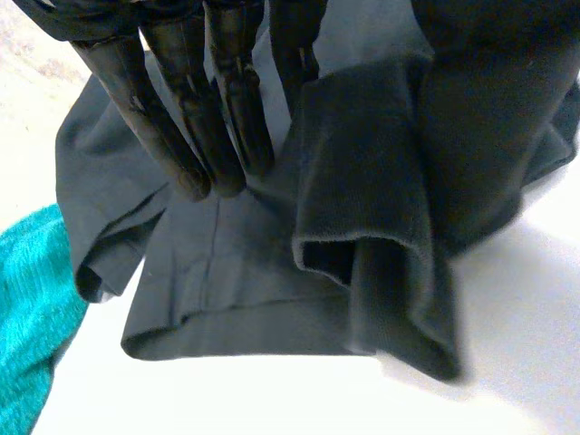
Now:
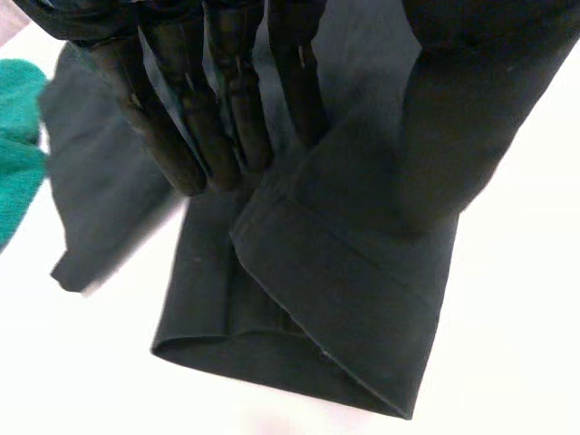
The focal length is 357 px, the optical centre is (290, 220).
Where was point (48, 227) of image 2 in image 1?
[104, 313]
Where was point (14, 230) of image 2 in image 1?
[79, 320]
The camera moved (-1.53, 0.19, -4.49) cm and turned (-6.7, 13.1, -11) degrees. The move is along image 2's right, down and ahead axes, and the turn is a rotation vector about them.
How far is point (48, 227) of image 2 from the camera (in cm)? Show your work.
Match in image 1: (104, 313)
Lens distortion: small
Without the rotation = (104, 313) rotated by (6.7, -13.1, 11) degrees = (-24, 231)
Parallax in x = -24 - 48 = -72 px
Pixels from centre = -24 - 290 = -314 px
Depth = (focal length * move right - pixels from centre * move ahead) / parallax = (357 * (-1.53) - (-314) * (-4.49)) / (-72) = (-546.21 - 1409.86) / (-72) = -1956.07 / (-72) = 27.2 cm
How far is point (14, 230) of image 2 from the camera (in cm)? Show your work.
Match in image 1: (79, 320)
Lens distortion: small
Without the rotation = (79, 320) rotated by (6.7, -13.1, 11) degrees = (-59, 234)
Parallax in x = -59 - 14 = -73 px
Pixels from centre = -59 - 290 = -349 px
Depth = (focal length * move right - pixels from centre * move ahead) / parallax = (357 * (-1.53) - (-349) * (-4.49)) / (-73) = (-546.21 - 1567.01) / (-73) = -2113.22 / (-73) = 28.9 cm
